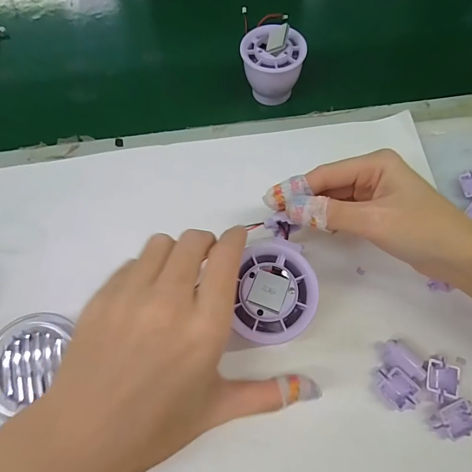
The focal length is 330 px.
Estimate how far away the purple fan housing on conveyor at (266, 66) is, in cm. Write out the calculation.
Edge pixels: (273, 24), (273, 105)
True span: about 7.7 cm
Apparent span = 105 - 24 = 81 px
Depth = focal length * true span / apparent span = 330 * 7.7 / 81 = 31.4 cm
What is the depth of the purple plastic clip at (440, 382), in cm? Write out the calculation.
Edge pixels: (441, 356), (441, 403)
True span: about 3.2 cm
Apparent span = 403 - 356 = 47 px
Depth = focal length * true span / apparent span = 330 * 3.2 / 47 = 22.5 cm
